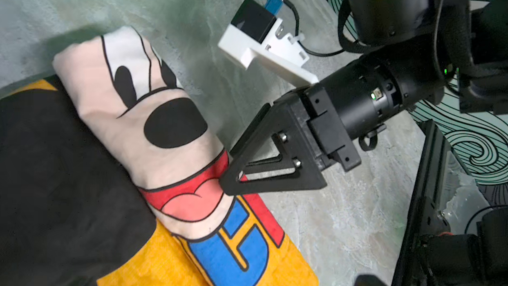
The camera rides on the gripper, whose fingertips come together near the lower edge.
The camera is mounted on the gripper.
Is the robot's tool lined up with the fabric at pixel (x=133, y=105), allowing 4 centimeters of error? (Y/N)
N
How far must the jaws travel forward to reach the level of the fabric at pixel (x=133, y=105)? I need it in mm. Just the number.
156
